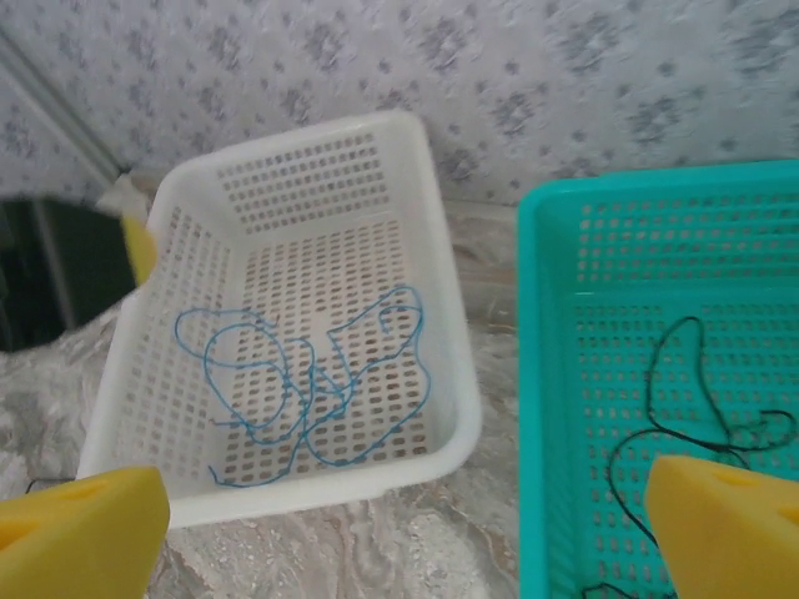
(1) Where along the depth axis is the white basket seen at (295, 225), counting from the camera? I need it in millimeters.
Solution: 535 mm
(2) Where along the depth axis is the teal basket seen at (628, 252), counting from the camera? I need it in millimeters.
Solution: 393 mm
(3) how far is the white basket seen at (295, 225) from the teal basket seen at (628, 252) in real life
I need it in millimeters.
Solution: 335 mm
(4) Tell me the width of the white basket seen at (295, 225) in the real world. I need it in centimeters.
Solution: 26.3 cm
